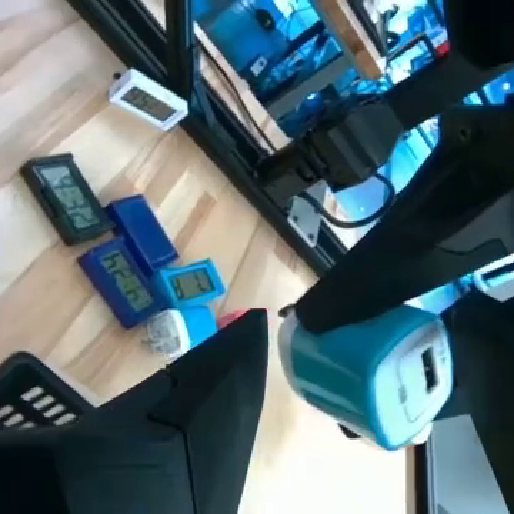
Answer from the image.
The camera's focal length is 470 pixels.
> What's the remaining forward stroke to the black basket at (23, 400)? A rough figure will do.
9 cm or so.
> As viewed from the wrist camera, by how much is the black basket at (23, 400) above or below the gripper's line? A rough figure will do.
Roughly 9 cm down.
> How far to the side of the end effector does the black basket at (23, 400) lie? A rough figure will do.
Roughly 16 cm to the left for the black basket at (23, 400).
